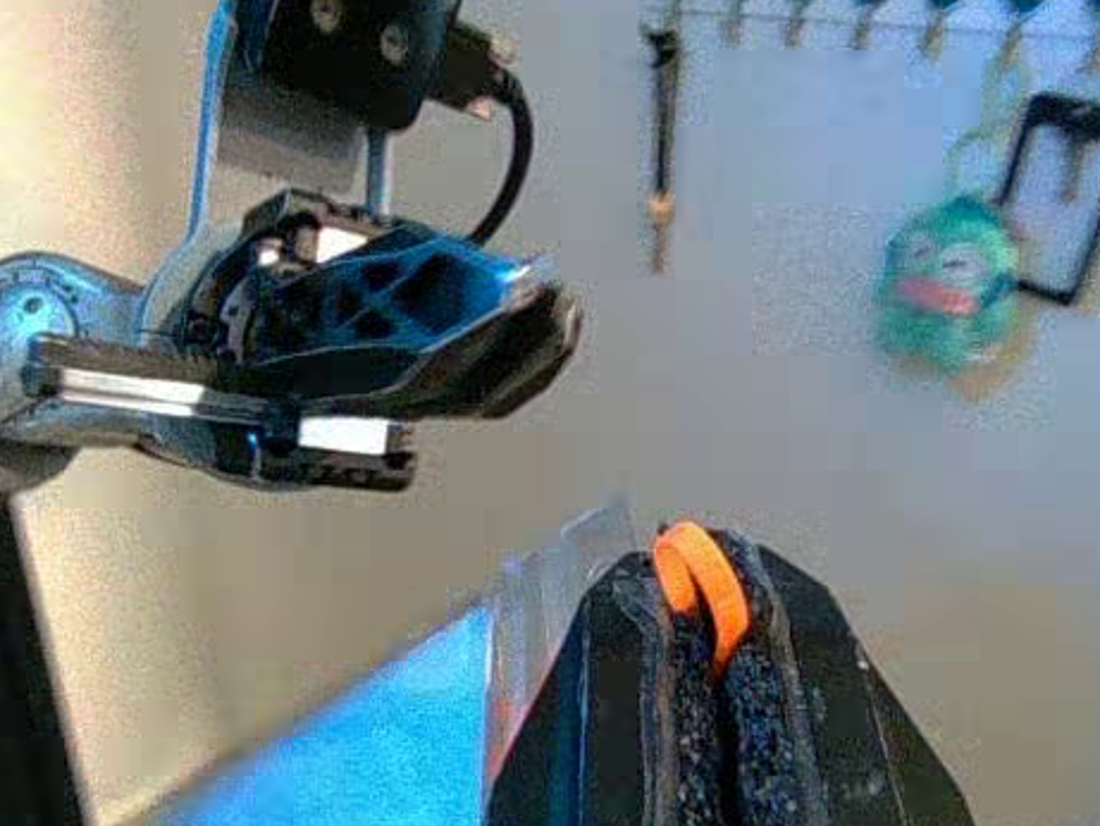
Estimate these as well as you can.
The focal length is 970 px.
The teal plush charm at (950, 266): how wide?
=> 7.5 cm.
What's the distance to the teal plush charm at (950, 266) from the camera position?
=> 56.8 cm.
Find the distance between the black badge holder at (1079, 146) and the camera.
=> 51.4 cm.
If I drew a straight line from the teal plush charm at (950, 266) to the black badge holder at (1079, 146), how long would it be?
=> 9.0 cm.
